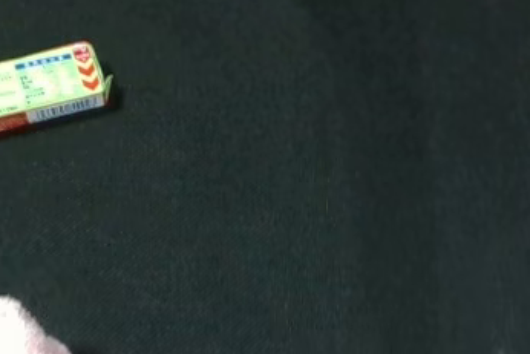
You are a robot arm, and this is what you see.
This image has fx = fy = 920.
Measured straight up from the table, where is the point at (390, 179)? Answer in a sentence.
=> Its height is 0.0 cm.
